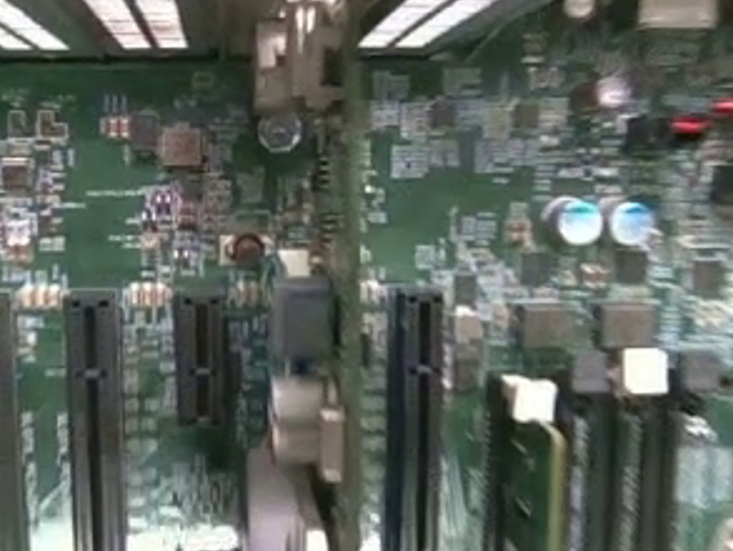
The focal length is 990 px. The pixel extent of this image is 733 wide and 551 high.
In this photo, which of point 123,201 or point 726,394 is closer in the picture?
point 123,201

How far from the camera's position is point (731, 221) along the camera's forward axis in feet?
0.656

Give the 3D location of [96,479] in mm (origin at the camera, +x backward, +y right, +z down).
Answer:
(-186, -53, 40)

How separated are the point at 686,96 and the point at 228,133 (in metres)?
0.087

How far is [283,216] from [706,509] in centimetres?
10.4

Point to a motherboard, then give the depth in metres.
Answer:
(126,194), 0.183 metres

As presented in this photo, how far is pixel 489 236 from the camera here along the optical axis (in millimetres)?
194

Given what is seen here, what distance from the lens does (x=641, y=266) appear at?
0.650 feet

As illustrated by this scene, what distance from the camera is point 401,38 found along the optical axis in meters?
0.163

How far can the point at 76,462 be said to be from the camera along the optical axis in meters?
0.185

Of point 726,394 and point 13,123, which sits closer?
point 13,123

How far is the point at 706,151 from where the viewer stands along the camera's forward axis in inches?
7.77

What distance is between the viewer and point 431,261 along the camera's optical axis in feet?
0.631

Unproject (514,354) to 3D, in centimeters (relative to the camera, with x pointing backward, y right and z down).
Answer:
(-19.6, 2.8, 1.5)

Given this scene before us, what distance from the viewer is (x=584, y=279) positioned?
0.197 metres

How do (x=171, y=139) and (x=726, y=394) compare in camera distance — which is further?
(x=726, y=394)

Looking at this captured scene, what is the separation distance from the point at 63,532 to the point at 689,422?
126 mm

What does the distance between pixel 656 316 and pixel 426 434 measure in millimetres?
51

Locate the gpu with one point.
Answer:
(288, 444)
